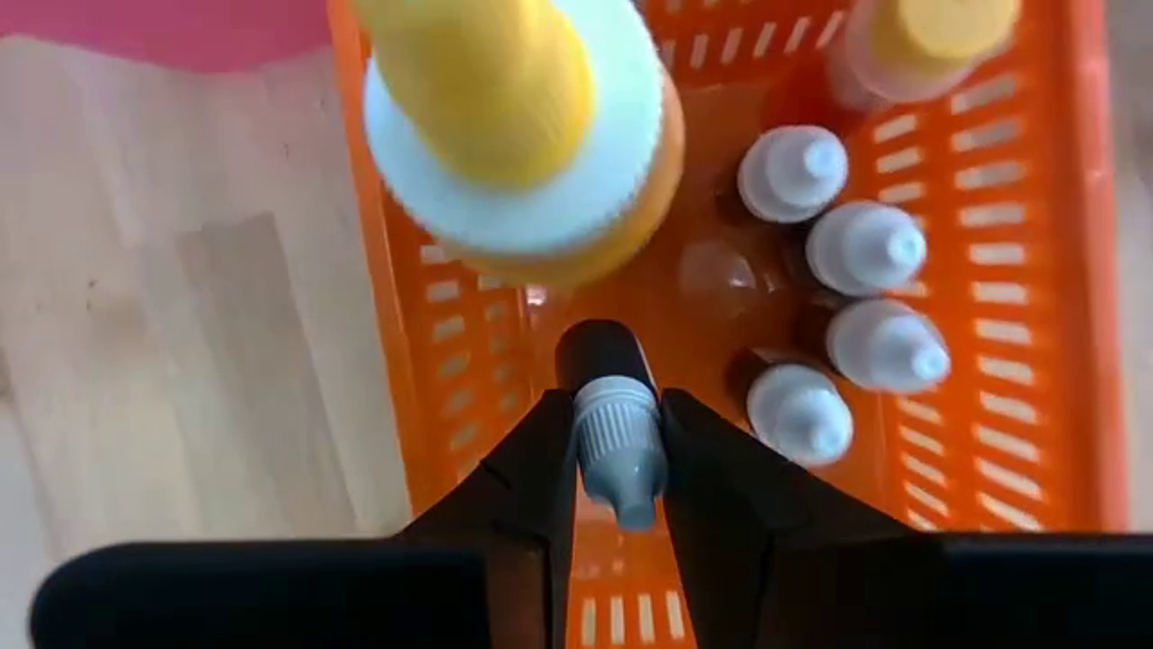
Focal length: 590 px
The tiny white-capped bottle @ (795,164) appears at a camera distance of 10.0 cm.
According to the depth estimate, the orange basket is 11.1 cm from the camera.
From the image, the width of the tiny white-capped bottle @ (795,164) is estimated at 1.9 cm.
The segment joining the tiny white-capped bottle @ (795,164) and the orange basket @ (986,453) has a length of 6.7 cm.
